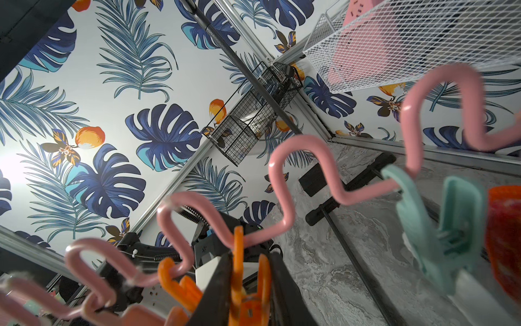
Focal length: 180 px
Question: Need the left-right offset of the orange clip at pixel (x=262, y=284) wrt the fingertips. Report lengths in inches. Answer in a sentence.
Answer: In the left-right direction, the orange clip at pixel (x=262, y=284) is displaced from the claw by 0.2 in to the right.

